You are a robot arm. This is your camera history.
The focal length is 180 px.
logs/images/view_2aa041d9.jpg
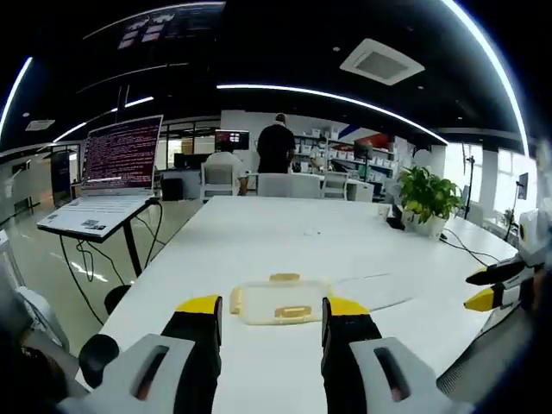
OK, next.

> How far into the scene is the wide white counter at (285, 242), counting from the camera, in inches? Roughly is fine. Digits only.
22
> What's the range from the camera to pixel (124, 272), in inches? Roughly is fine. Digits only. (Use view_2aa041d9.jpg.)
52
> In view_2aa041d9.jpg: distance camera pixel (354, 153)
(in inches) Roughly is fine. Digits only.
162
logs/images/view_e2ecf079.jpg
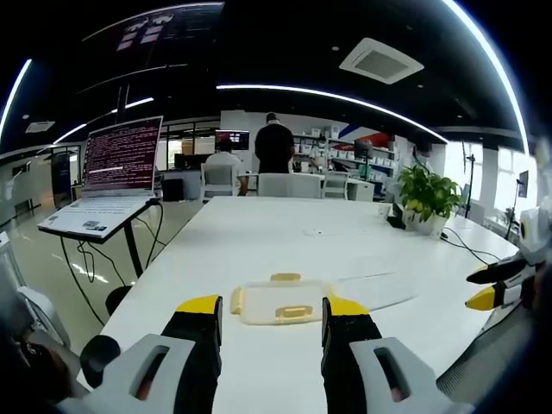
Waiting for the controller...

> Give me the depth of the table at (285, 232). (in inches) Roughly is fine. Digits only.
25
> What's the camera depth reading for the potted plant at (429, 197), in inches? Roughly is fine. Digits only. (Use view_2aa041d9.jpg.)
24
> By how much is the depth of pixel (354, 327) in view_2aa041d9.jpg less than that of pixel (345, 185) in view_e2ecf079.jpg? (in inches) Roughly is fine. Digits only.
125
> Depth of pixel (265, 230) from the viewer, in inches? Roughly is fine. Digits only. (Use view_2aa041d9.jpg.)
26
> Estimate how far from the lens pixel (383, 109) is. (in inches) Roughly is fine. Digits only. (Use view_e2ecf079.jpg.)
144
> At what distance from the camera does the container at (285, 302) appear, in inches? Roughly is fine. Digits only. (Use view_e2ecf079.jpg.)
12
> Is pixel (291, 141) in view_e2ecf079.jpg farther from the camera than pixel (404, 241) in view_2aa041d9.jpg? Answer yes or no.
yes
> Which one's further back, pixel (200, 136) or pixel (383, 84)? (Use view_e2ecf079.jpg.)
pixel (200, 136)
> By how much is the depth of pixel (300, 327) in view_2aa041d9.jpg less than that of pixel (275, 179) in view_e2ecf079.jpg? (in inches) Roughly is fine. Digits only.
39
